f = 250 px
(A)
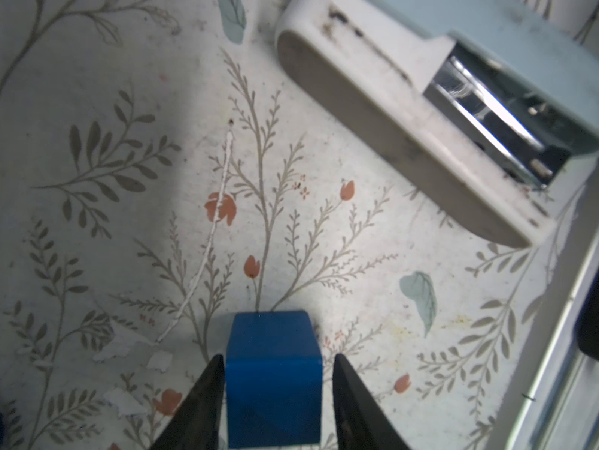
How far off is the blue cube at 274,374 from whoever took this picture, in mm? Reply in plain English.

The blue cube at 274,374 sits 77 mm from the camera.

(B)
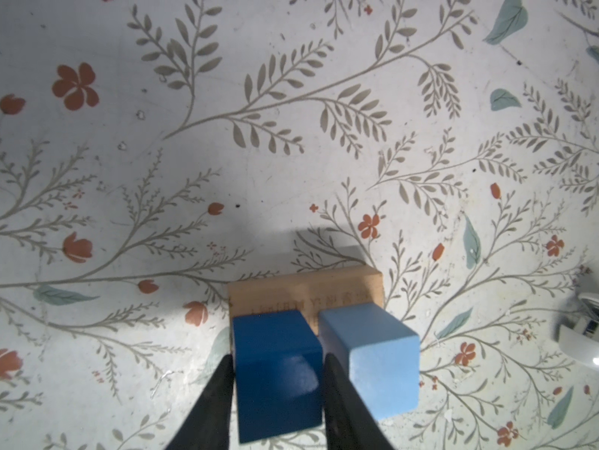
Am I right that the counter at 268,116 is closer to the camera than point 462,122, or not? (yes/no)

Yes.

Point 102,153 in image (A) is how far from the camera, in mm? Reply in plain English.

The distance between the lens and point 102,153 in image (A) is 87 mm.

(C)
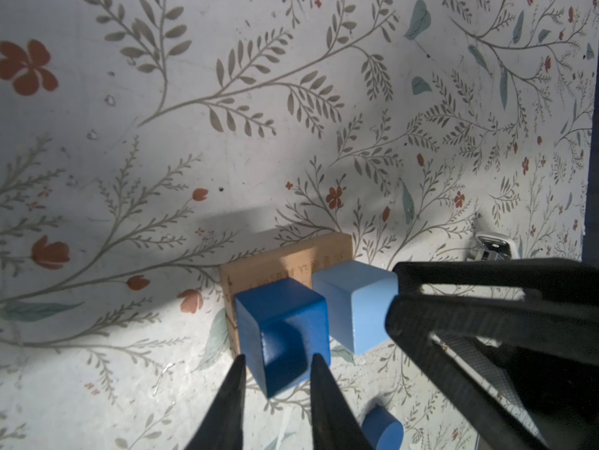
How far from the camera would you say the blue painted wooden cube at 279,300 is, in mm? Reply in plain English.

The camera's distance to the blue painted wooden cube at 279,300 comes out to 104 mm.

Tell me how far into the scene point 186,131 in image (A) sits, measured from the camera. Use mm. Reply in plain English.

From where the picture was taken, point 186,131 in image (A) is about 90 mm away.

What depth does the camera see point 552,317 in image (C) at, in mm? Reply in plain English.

The distance between the lens and point 552,317 in image (C) is 77 mm.

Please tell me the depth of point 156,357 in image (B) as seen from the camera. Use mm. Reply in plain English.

Looking through the camera, point 156,357 in image (B) is about 113 mm away.

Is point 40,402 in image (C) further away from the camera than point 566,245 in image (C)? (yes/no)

No.

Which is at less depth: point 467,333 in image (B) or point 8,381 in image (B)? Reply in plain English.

Comparing point 467,333 in image (B) and point 8,381 in image (B), the smaller distance from the camera belongs to point 8,381 in image (B).

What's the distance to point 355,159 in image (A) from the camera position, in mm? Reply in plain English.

From where the picture was taken, point 355,159 in image (A) is about 101 mm away.

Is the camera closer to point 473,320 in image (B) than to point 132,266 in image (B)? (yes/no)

No.

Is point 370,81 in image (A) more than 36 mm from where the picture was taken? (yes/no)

Yes.

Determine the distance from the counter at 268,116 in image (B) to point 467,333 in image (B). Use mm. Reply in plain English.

The 3D distance between the counter at 268,116 in image (B) and point 467,333 in image (B) comes to 171 mm.

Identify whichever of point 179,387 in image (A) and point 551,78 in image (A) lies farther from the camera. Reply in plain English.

Of the two, point 179,387 in image (A) and point 551,78 in image (A), the farther is point 179,387 in image (A).

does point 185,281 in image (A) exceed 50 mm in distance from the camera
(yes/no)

Yes.

